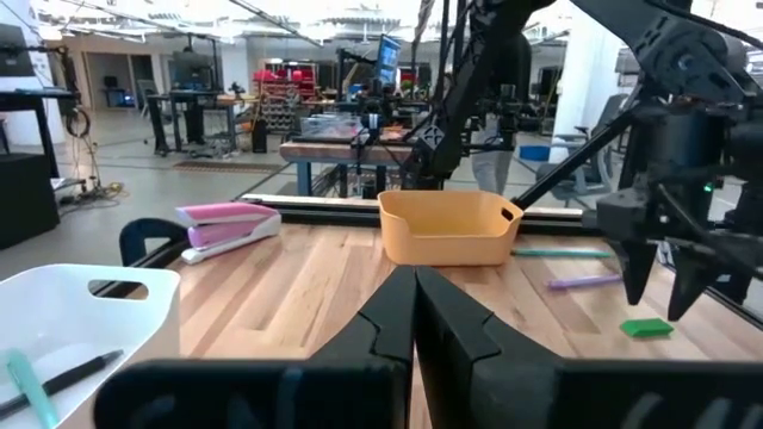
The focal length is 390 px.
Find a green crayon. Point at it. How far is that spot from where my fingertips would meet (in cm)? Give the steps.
Where the fingertips would meet: at (419, 285), depth ≈ 11.0 cm
Green crayon: at (647, 327), depth ≈ 42.1 cm
Forward = object depth - fingertip depth = 42.1 - 11.0 = 31.1 cm
Right of the fingertips ≈ 28.1 cm
Down from the fingertips ≈ 10.2 cm
Distance = √(forward² + right² + down²) = √(31.1² + 28.1² + 10.2²) = 43.1 cm
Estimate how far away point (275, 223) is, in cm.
65.5
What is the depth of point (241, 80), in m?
5.013
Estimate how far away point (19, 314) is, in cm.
32.8
